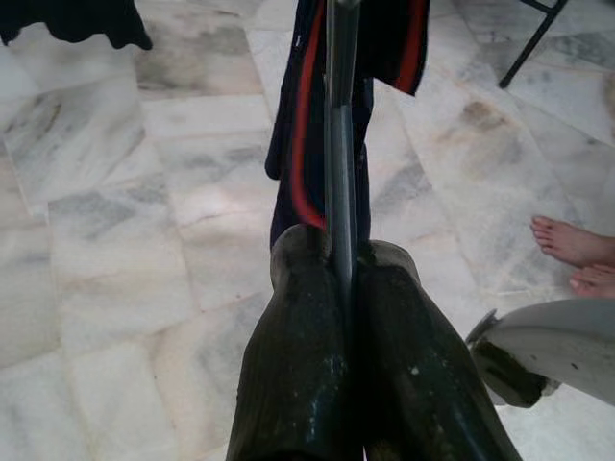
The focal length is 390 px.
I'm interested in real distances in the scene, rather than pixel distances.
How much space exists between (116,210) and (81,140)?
21.3 centimetres

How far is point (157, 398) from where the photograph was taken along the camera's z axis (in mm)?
740

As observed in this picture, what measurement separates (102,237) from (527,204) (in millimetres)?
988

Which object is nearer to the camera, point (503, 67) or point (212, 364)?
point (212, 364)

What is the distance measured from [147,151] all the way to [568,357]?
2.960ft

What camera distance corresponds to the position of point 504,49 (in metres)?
1.126

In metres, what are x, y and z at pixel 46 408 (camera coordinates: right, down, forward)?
(-0.497, 0.334, 0.724)

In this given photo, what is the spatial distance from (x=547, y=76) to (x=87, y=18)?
1202mm

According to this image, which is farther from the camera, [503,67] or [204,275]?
[503,67]

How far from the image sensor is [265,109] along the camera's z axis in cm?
98.6

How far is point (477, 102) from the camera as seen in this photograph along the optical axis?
1046 mm

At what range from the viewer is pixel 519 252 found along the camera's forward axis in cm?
89.1

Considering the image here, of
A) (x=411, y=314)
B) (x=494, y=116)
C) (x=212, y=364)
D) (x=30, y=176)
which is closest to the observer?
(x=411, y=314)

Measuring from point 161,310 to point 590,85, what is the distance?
50.07 inches

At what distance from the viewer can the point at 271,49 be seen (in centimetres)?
105.7

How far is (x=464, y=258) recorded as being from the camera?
2.877 feet

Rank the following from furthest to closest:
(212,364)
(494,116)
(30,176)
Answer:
(494,116)
(30,176)
(212,364)

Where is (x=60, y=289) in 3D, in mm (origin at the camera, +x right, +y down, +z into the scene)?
(-523, 123, 802)

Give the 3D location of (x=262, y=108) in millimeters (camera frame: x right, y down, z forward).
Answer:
(-124, -312, 988)

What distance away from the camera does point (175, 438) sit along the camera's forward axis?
726 mm

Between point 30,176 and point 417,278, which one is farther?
point 30,176

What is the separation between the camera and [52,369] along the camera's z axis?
748 mm

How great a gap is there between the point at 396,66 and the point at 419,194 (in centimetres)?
81.2
